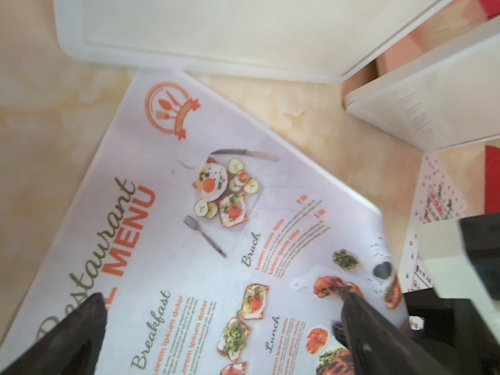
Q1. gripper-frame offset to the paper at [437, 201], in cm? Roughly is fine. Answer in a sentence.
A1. The gripper should go 33 cm right, 12 cm down and 25 cm forward.

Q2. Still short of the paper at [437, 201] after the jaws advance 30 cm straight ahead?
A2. No.

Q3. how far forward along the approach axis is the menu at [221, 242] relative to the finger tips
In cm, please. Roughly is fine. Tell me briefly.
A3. 6 cm forward.

